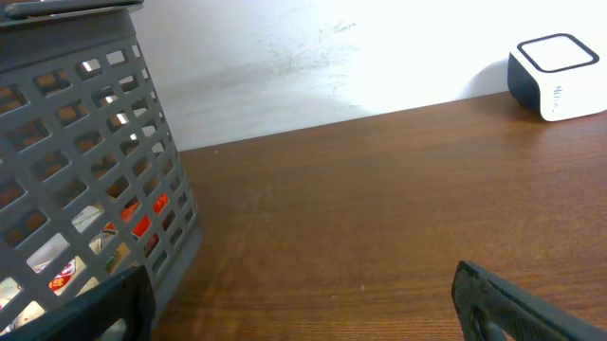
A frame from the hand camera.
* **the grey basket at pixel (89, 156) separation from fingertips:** 21.7 cm.
